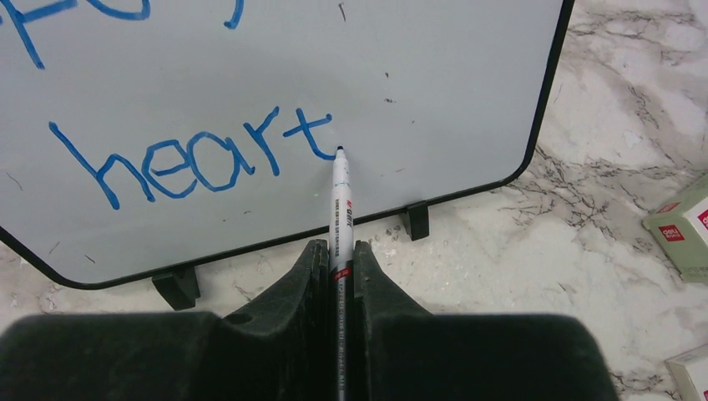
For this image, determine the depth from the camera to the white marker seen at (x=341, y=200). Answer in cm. 16.1
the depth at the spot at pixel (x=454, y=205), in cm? 26.8
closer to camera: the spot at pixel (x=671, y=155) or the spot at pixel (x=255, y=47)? spot at pixel (x=255, y=47)
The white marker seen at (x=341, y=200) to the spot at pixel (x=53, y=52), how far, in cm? 12.2
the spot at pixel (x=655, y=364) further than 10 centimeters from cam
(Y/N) Y
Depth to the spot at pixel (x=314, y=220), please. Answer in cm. 22.3
